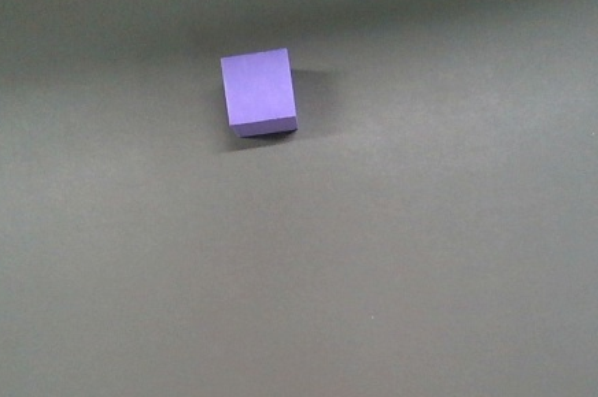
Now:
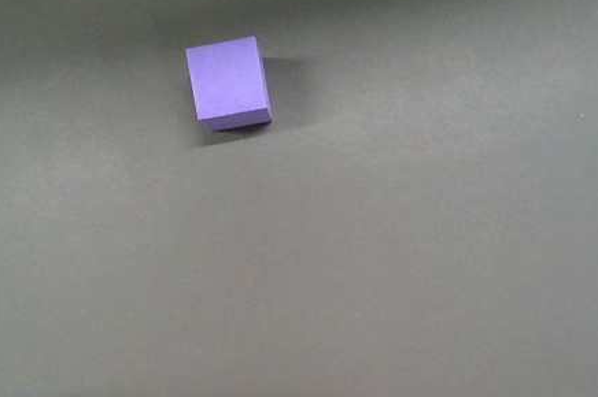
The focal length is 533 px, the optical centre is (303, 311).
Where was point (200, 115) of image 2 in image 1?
[232, 121]
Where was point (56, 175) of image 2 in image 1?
[88, 174]
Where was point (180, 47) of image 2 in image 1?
[213, 56]
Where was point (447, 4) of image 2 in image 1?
[468, 25]
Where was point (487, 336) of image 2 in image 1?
[497, 342]
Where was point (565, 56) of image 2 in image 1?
[578, 78]
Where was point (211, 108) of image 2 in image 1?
[243, 115]
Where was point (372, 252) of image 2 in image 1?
[389, 258]
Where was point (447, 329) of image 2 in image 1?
[459, 334]
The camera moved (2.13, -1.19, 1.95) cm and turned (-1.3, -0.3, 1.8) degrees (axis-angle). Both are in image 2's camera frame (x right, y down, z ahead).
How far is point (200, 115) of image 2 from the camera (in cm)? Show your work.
Same point in image 1: (232, 121)
Lens distortion: small
Without the rotation = (232, 121) rotated by (1.3, 0.3, -1.8) degrees = (228, 110)
Disparity in x = 228 - 200 = 28 px
Pixels from centre = 228 - 303 = -75 px
Depth = (focal length * move right - pixels from centre * move ahead) / disparity = (533 * 2.13 - (-75) * 1.95) / 28 = (1135.29 - (-146.25)) / 28 = 1281.54 / 28 = 45.8 cm
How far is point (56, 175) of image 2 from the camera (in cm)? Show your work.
Same point in image 1: (88, 174)
Lens distortion: small
Without the rotation = (88, 174) rotated by (1.3, 0.3, -1.8) degrees = (86, 168)
Disparity in x = 86 - 56 = 30 px
Pixels from centre = 86 - 303 = -217 px
Depth = (focal length * move right - pixels from centre * move ahead) / disparity = (533 * 2.13 - (-217) * 1.95) / 30 = (1135.29 - (-423.15)) / 30 = 1558.44 / 30 = 51.9 cm
